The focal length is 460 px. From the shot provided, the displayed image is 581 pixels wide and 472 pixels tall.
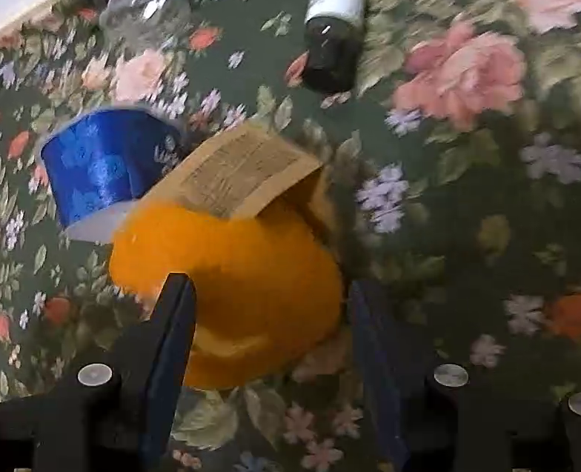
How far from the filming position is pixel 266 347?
0.458 ft

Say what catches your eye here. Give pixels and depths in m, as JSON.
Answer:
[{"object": "orange peel", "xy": [233, 302], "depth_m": 0.131}]

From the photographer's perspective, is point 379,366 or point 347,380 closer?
point 379,366

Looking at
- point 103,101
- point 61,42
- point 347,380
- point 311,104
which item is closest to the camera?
point 347,380

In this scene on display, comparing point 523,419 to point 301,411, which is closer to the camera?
point 523,419

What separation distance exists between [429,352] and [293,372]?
96 millimetres

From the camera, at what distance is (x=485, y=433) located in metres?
0.066

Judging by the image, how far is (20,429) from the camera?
67mm

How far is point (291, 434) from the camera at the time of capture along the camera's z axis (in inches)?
6.60

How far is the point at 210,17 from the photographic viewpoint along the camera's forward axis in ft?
0.877

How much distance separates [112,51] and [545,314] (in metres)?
0.324

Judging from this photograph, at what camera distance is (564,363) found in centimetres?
13.4

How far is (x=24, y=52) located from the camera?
0.374m

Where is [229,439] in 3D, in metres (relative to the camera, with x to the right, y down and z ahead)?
(-0.024, 0.086, 0.177)

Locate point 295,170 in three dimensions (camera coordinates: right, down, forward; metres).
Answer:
(0.002, -0.021, 0.147)

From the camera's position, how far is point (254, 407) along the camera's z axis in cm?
17.7

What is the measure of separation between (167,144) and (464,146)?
0.430ft

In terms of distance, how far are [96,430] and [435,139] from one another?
0.532 feet
